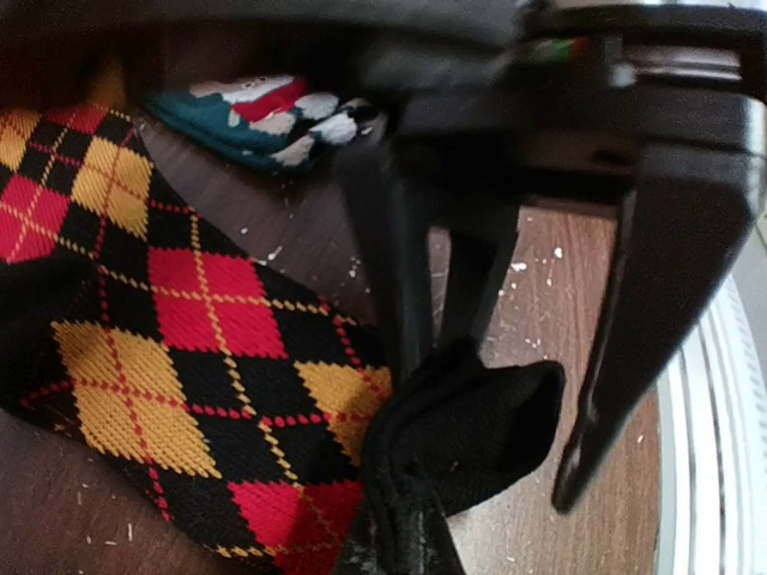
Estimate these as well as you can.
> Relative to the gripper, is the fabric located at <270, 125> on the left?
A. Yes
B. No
A
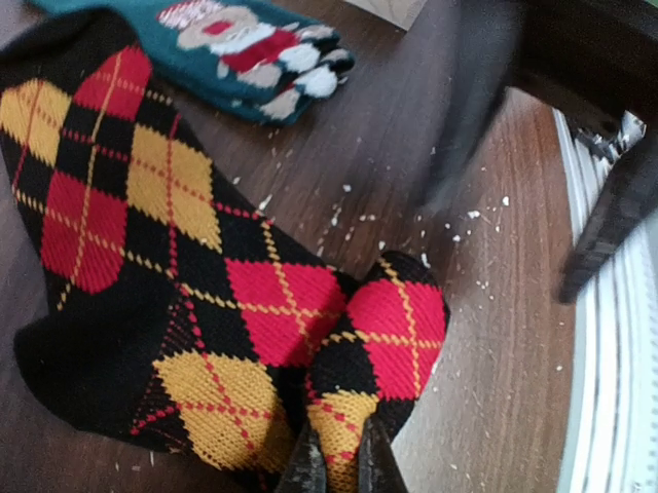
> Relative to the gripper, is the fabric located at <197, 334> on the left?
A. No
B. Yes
B
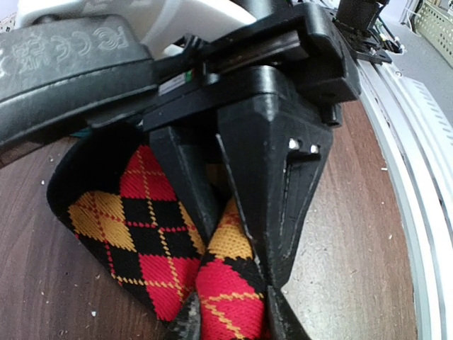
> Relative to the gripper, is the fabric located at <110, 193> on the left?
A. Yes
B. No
A
